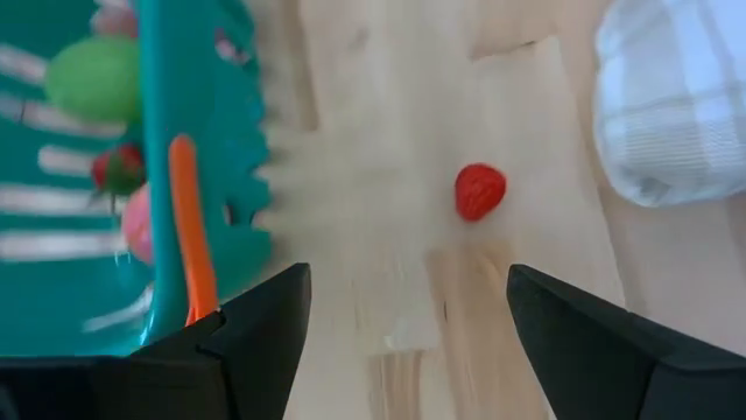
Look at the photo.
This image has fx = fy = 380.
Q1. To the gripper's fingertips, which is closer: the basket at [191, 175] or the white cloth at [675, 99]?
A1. the basket

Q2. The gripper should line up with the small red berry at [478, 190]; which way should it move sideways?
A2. right

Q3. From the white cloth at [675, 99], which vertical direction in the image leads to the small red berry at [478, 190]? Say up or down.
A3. down

